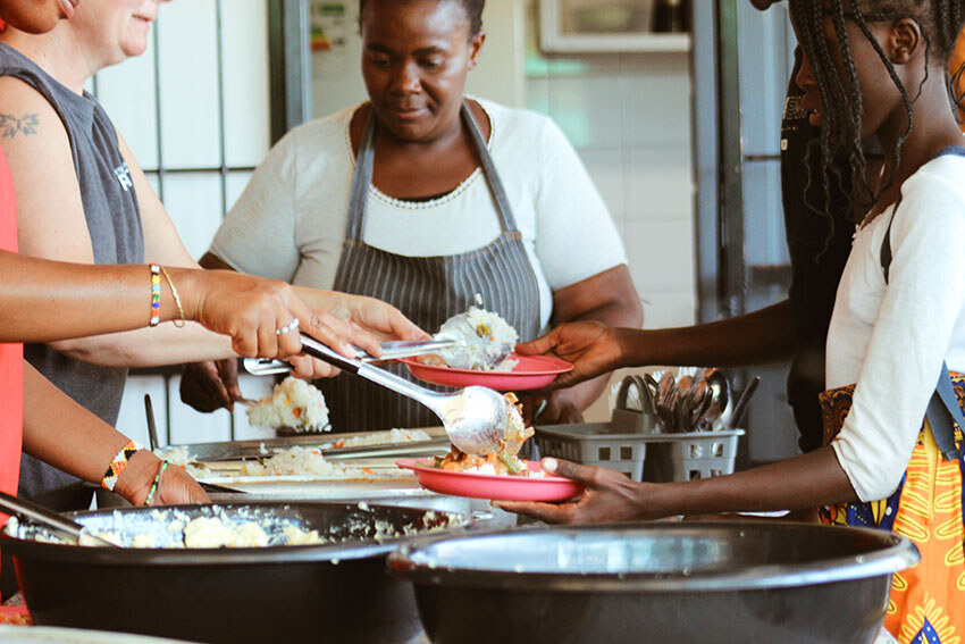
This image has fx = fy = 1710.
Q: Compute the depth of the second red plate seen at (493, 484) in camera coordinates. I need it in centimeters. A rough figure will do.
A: 185 cm.
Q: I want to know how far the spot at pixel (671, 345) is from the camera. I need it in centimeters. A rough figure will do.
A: Somewhere near 249 cm.
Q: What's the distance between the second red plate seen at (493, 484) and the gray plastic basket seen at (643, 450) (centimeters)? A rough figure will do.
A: Close to 45 cm.
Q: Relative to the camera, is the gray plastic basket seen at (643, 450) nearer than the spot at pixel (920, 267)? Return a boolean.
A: false
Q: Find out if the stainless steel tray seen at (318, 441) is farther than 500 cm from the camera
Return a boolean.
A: false
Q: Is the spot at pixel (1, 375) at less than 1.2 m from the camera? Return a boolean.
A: false
